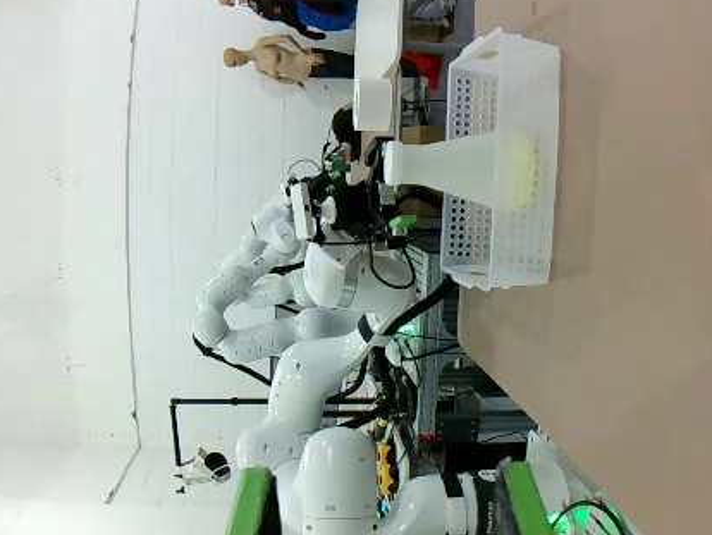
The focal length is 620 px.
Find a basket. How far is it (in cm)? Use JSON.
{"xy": [499, 260], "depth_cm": 70.1}
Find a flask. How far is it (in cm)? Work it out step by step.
Position in the image: (454, 166)
Endpoints: (386, 172), (535, 172)
Size in the image = 535 - 386 = 149 px
Physical size ≈ 17.5 cm
Depth = focal length × physical size / size in the image = 620 × 17.5 / 149 = 72.8 cm
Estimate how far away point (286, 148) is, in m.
4.734
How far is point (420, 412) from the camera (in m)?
2.021
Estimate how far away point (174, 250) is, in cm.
467.3
